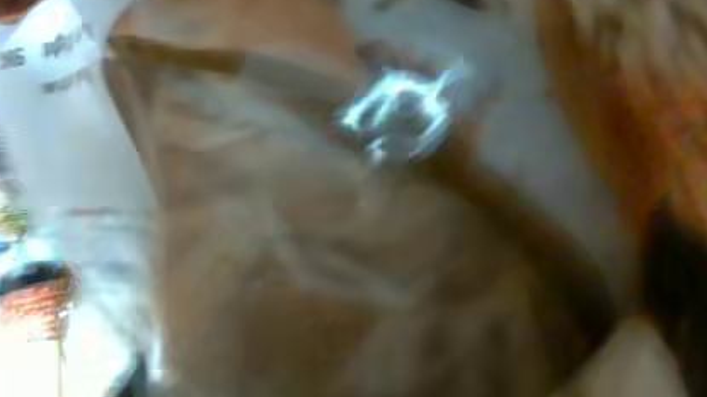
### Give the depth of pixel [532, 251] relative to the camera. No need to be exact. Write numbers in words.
Ninety-one millimetres

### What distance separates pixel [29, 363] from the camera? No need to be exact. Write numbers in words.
Ninety-seven millimetres

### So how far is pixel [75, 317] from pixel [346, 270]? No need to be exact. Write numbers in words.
Forty-nine millimetres

